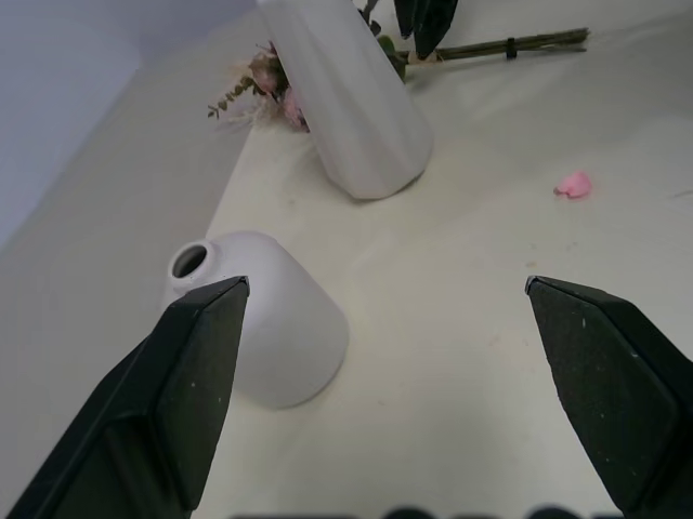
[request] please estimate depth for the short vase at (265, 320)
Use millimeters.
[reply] Roughly 200mm
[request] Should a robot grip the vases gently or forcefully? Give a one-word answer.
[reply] Gently
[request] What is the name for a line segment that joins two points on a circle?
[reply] A line segment joining two points on a circle is called a chord.
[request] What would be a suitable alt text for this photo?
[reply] Two pale vases and some flowers sit on a white surface, seen between dark gripper fingers.
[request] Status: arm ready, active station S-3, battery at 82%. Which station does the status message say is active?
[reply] Station S-3
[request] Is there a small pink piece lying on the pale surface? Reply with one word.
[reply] Yes
